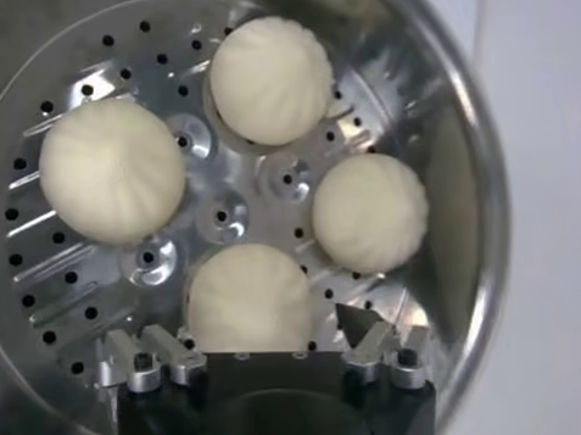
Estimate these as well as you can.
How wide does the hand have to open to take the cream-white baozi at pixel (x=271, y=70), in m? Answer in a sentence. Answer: The width across the cream-white baozi at pixel (x=271, y=70) works out to 0.072 metres.
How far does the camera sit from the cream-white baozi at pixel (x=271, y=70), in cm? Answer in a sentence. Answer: The camera sees the cream-white baozi at pixel (x=271, y=70) at a depth of 22.2 centimetres.
